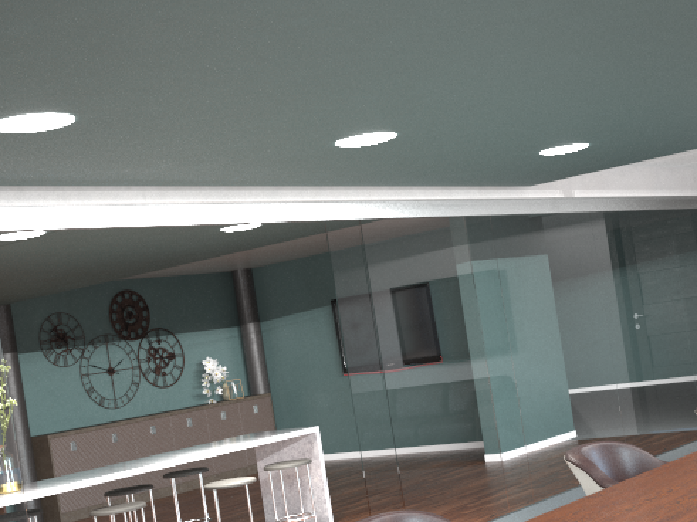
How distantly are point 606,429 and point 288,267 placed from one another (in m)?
6.08

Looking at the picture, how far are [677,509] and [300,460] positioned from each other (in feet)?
18.0

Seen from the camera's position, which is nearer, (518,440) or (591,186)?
(518,440)

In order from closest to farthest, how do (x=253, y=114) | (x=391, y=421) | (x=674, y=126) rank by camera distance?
(x=253, y=114)
(x=674, y=126)
(x=391, y=421)

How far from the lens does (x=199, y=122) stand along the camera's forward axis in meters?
4.19

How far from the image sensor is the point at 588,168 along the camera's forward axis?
24.0 feet

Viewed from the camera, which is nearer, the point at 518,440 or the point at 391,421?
the point at 391,421

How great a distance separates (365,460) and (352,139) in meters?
2.12

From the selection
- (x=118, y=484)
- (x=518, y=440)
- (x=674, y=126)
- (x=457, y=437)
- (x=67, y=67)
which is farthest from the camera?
(x=118, y=484)

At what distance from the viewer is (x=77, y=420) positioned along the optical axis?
12.3 metres

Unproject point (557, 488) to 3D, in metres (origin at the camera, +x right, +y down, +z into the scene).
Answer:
(1.31, 1.43, 7.80)

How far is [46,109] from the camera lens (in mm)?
3668

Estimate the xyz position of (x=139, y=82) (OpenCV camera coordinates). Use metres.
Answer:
(-0.57, -0.48, 3.50)

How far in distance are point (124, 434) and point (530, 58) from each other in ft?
29.5

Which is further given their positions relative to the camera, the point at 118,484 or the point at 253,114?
the point at 118,484

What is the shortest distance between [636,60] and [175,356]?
9.72m

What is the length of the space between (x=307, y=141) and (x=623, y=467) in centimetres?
171

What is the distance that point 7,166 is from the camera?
448 centimetres

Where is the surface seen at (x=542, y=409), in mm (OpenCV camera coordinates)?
(1221, 931, 7816)

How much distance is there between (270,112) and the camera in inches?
165

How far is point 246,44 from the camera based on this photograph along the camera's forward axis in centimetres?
325

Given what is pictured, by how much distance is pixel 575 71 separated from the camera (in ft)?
14.0

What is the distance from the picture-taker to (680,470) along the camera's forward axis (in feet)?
12.3
